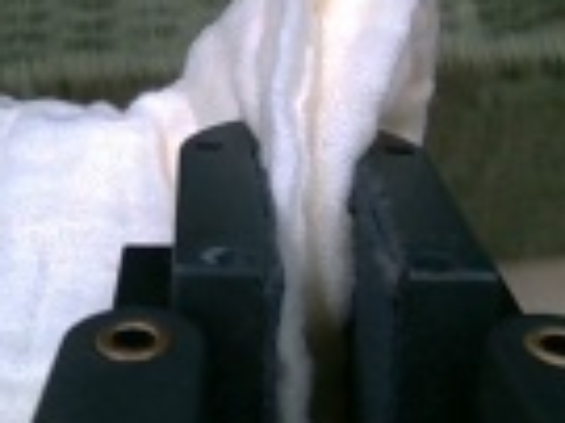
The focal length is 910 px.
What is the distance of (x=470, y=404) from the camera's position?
7.7cm

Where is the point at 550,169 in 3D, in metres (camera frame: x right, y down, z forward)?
(0.072, -0.012, 0.253)

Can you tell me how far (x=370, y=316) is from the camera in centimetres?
8.2

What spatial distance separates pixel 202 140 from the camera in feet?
0.305

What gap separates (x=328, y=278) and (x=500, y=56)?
0.409ft

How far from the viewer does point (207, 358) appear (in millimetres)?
68

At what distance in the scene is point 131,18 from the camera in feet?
1.125

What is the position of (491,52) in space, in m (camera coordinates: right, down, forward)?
(0.045, -0.035, 0.200)

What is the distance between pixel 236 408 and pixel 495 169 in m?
0.186

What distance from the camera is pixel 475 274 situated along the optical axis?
7.4 cm

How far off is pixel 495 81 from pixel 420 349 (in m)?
0.145

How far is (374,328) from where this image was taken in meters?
0.081

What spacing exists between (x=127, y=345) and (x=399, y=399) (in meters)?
0.023

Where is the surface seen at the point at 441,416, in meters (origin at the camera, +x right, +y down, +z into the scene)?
(0.013, 0.017, 0.077)

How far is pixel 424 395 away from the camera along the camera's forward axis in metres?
0.076

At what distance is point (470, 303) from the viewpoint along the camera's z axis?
74 millimetres
